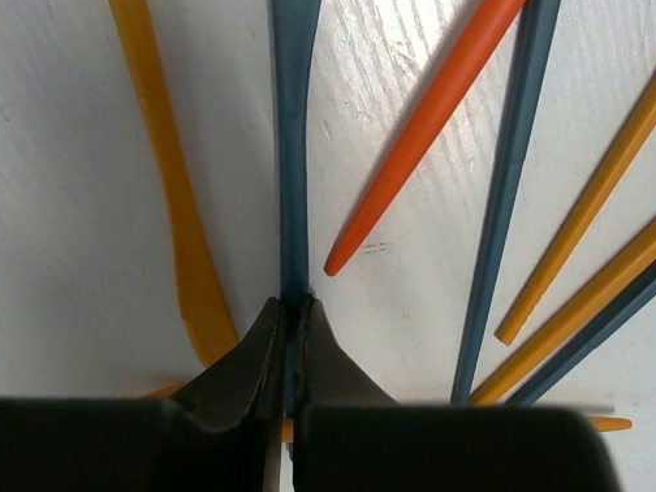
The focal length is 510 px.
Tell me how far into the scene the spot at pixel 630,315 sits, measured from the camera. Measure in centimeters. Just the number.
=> 16.0
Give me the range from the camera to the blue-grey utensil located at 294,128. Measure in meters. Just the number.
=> 0.126
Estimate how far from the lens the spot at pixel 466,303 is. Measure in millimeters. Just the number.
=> 156
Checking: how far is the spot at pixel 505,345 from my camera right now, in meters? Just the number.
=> 0.161
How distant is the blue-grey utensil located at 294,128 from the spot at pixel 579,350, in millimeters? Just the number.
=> 116
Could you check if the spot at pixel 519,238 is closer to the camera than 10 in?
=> Yes
